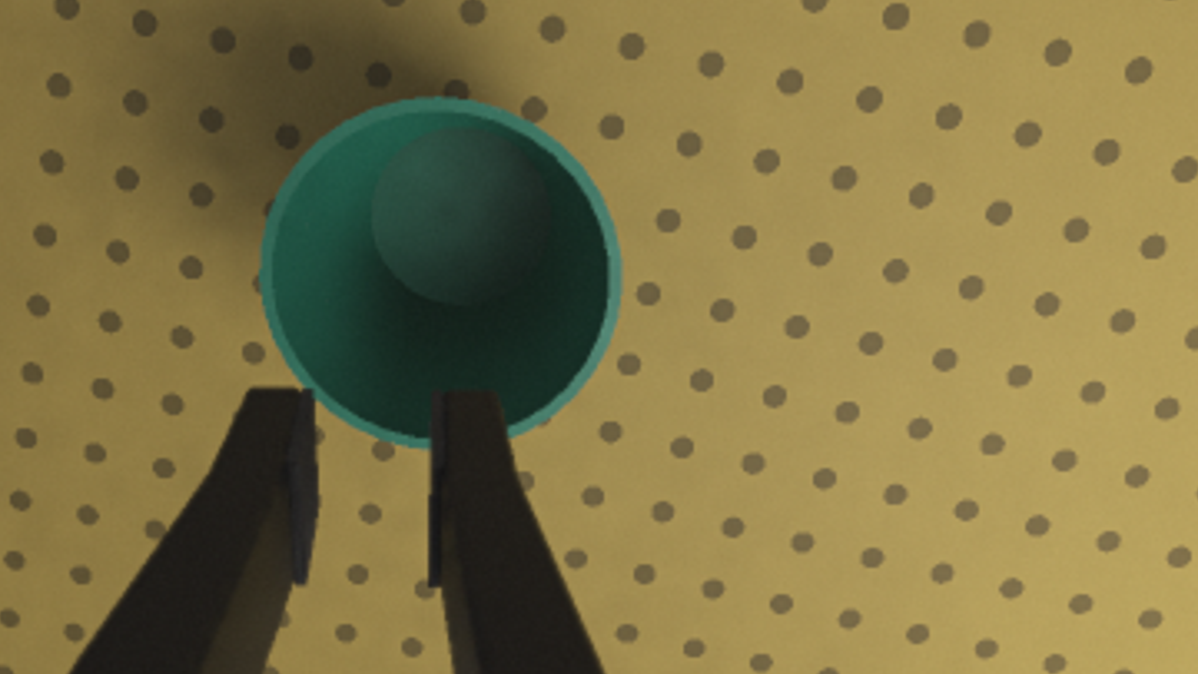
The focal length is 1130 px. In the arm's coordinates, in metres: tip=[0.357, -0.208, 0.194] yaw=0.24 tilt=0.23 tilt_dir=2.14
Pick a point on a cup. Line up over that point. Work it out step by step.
Cup: at (439, 267)
Where the gripper would land: (457, 213)
Error right in the picture ~ -0.005 m
Error up in the picture ~ -0.016 m
Picture right, in the arm's axes = (cos(yaw), sin(yaw)) = (cos(0.24), sin(0.24)) = (0.971, 0.238)
Picture up, in the arm's axes = (-sin(yaw), cos(yaw)) = (-0.238, 0.971)
Move = error right * picture right + error up * picture up = -0.005 * (0.971, 0.238) + (-0.016) * (-0.238, 0.971) = (-0.001, -0.017) m
New position = tip + move = (0.357, -0.208) + (-0.001, -0.017) = (0.356, -0.225) m
Length of the move = sqrt((-0.001)**2 + (-0.017)**2) = 0.017 m
Lined up before the move (within 0.02 m)? 0.017 < 0.02, so yes
